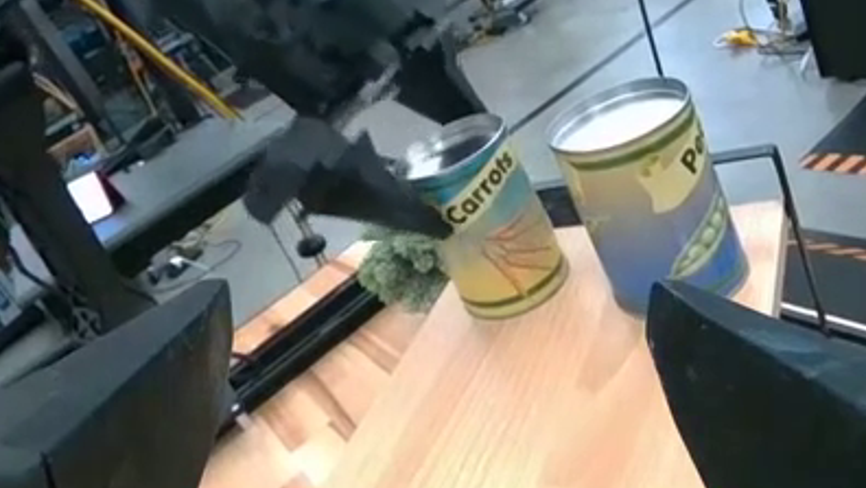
Query: The can at 504,259 closer than 10 cm to the fingertips? (yes/no)
Result: No
